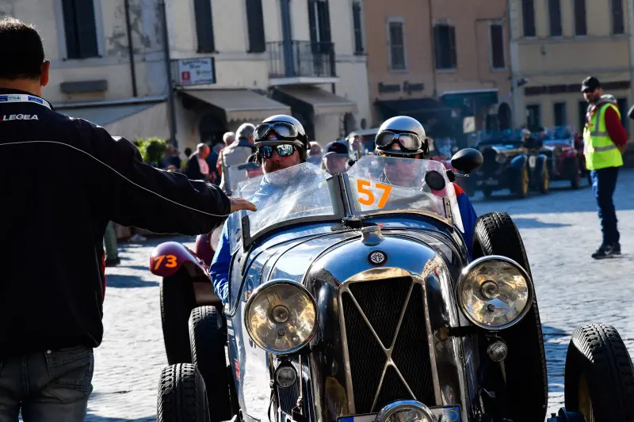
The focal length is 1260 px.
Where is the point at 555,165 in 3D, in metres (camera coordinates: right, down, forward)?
(5.46, -1.03, 28.78)

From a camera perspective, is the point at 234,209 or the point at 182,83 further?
the point at 182,83

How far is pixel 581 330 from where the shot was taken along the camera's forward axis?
16.6ft

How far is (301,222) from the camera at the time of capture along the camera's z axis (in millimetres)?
5328

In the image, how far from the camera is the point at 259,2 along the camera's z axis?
35.1 m

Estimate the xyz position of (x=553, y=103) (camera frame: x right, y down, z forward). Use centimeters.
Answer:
(889, -405, 4738)

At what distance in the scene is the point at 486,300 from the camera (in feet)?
15.2

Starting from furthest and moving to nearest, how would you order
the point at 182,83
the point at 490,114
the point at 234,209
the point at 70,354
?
the point at 490,114 → the point at 182,83 → the point at 234,209 → the point at 70,354

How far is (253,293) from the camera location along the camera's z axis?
4500 mm

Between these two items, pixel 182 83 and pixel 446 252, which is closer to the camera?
pixel 446 252

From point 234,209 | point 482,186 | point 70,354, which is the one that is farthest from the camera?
point 482,186

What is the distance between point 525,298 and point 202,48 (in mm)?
29430

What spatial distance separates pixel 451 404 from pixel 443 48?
41558 millimetres

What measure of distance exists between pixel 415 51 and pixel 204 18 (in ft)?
41.4

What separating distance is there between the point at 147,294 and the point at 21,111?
9560 mm

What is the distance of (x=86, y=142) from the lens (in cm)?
347

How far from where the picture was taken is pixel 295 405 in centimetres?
473

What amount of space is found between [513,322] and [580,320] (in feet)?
14.7

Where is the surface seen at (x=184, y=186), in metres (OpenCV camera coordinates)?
(-0.39, -0.07, 3.72)

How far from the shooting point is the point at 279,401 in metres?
4.91

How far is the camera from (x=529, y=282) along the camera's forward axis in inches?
182

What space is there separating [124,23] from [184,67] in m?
2.12

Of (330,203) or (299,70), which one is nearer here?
(330,203)
